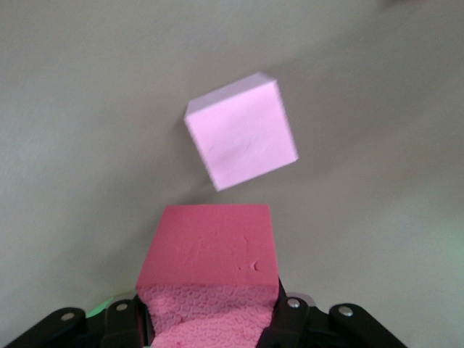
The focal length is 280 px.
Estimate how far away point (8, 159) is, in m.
0.235
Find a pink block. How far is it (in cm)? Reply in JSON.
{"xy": [237, 125], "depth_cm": 18.9}
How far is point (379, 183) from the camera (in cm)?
28.8
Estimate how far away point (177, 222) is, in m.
0.141
